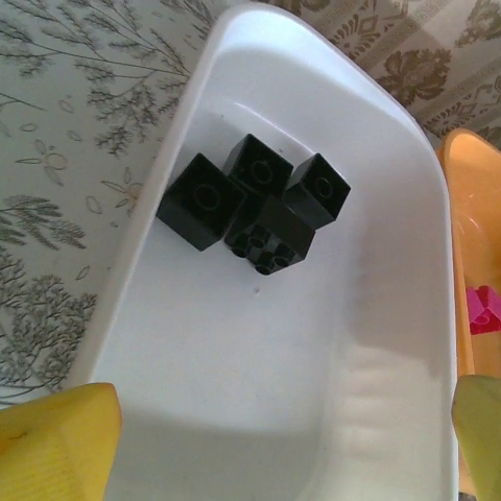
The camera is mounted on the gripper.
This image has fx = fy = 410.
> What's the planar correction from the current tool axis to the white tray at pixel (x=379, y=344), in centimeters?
5.6 cm to the right and 7.7 cm down.
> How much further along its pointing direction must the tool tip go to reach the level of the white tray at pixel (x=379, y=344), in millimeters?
About 116 mm.
